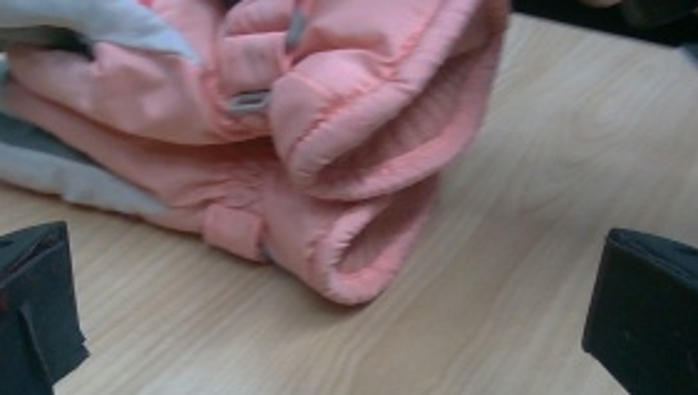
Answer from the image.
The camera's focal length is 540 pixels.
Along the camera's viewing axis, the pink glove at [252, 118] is 16.6 cm out.
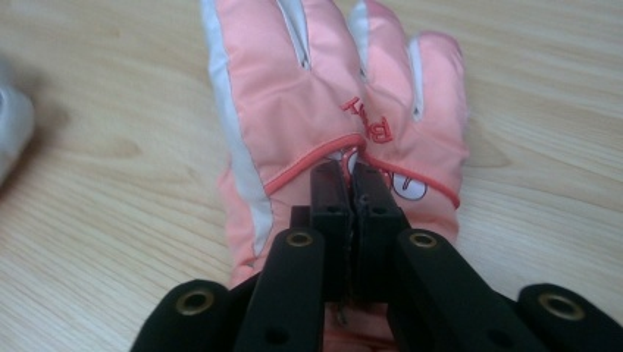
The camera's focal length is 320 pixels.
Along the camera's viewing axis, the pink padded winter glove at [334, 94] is 12.1 cm out.
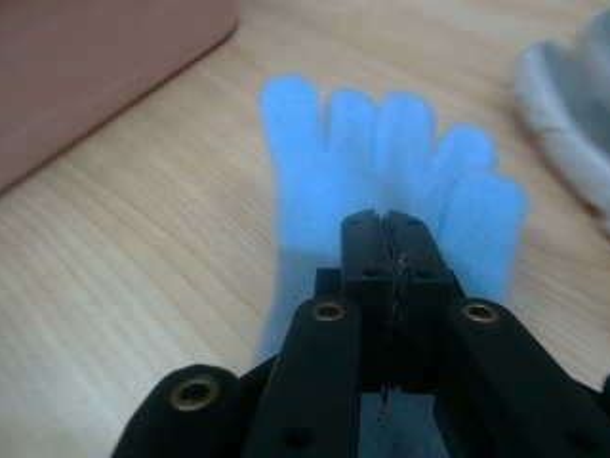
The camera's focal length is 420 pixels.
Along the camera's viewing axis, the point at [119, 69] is 20.5 cm out.
